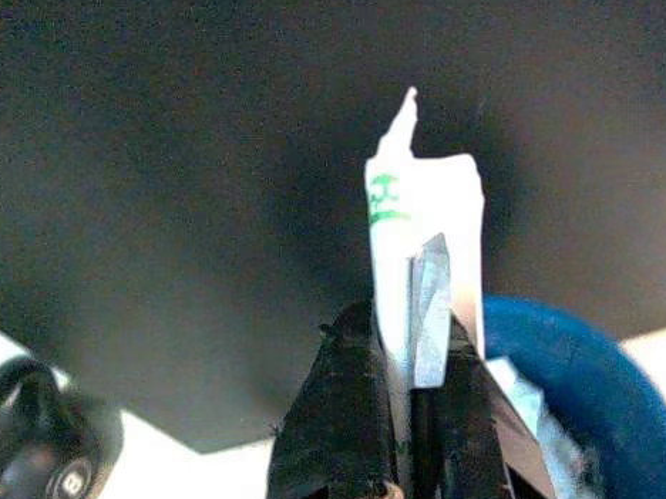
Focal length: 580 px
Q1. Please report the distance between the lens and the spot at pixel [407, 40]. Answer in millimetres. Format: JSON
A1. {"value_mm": 275}

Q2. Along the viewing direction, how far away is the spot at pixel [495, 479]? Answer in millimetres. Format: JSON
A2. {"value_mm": 62}

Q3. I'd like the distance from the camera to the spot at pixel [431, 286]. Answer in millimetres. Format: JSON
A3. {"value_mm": 75}

